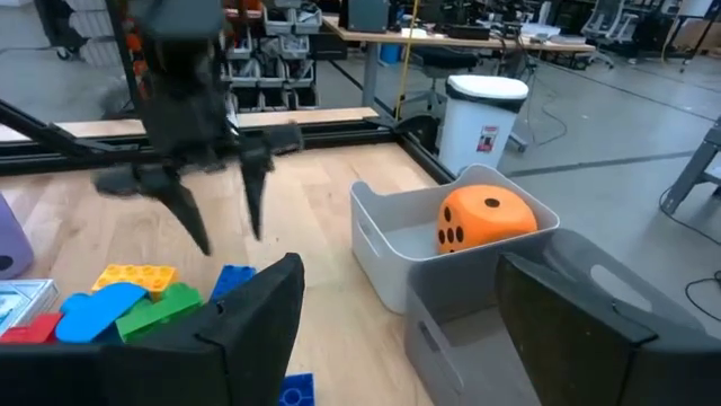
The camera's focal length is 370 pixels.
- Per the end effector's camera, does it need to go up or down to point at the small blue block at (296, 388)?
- Down, in the image.
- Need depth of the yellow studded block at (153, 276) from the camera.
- Roughly 34.3 cm from the viewpoint.
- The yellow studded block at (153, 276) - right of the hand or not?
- Nope.
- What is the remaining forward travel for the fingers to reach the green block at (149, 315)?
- About 15.0 cm.
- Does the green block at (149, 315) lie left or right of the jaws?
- left
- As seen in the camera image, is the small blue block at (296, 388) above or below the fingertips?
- The small blue block at (296, 388) appears below the fingertips in the camera image.
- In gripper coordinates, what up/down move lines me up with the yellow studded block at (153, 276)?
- It's 12.9 cm down.
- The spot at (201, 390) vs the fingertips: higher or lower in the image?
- In the image, the spot at (201, 390) appears lower than the fingertips.
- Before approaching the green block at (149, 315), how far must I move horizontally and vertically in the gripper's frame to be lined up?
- You'd move 18.5 cm left and 13.3 cm down.
